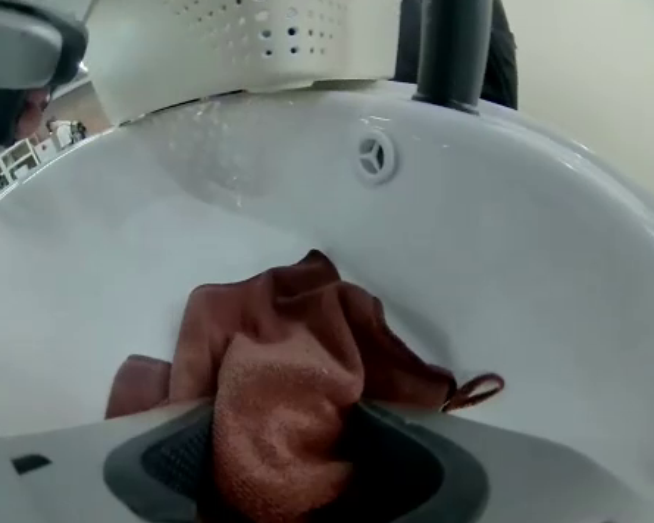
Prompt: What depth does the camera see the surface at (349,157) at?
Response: The distance between the camera and the surface at (349,157) comes out to 5.4 inches.

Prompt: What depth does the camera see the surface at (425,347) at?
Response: The distance between the camera and the surface at (425,347) comes out to 4.9 inches.

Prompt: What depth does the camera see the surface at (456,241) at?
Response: The distance between the camera and the surface at (456,241) comes out to 4.0 inches.

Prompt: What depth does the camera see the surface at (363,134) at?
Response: The distance between the camera and the surface at (363,134) comes out to 4.9 inches.

